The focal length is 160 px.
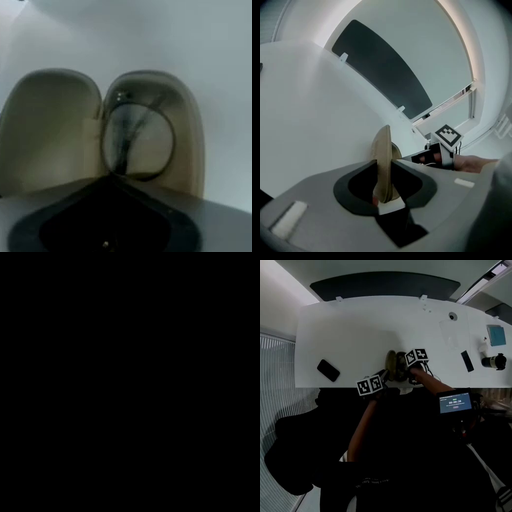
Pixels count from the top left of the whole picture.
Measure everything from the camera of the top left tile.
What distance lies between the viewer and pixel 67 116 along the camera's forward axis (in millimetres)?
137

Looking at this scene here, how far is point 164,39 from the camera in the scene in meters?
0.118

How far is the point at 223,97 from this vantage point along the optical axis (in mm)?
95

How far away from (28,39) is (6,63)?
22.7cm

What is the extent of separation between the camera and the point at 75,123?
0.138 m

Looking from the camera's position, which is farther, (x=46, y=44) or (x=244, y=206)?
(x=46, y=44)

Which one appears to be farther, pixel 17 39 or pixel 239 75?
pixel 17 39

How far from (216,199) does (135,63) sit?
4.78 inches

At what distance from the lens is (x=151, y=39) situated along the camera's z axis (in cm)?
12.5

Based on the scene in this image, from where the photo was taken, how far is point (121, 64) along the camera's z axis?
0.144 metres

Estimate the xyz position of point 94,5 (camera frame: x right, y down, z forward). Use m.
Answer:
(-0.042, -0.162, 0.174)

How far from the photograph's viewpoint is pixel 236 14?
84 mm

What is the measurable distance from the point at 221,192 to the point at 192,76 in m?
0.080

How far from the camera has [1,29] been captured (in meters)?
0.526

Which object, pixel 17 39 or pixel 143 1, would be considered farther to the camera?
pixel 17 39

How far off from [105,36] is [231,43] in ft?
0.418

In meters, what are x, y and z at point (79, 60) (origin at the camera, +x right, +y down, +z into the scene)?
(-0.060, -0.083, 0.185)
